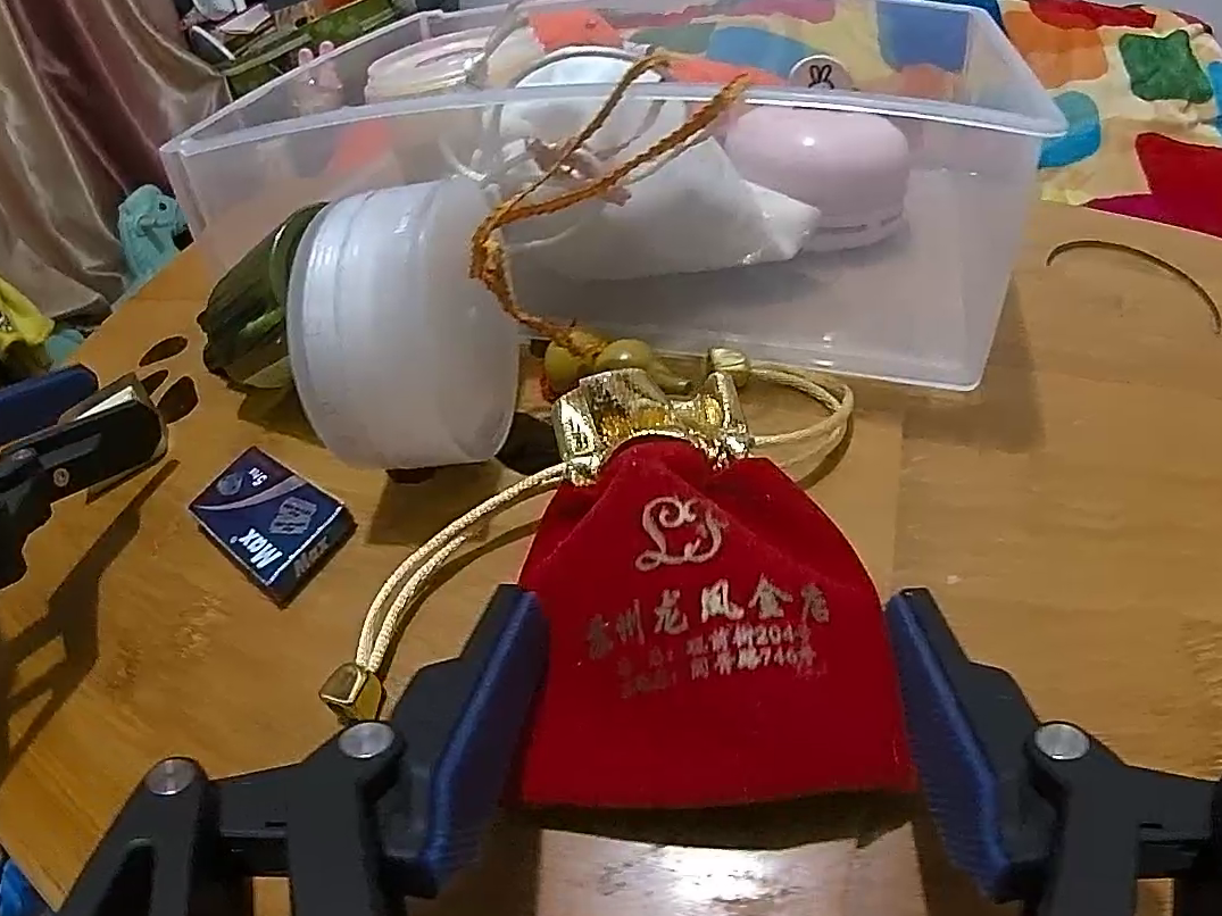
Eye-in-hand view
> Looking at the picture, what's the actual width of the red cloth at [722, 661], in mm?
About 50 millimetres.
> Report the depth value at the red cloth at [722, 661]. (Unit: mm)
Approximately 95 millimetres.
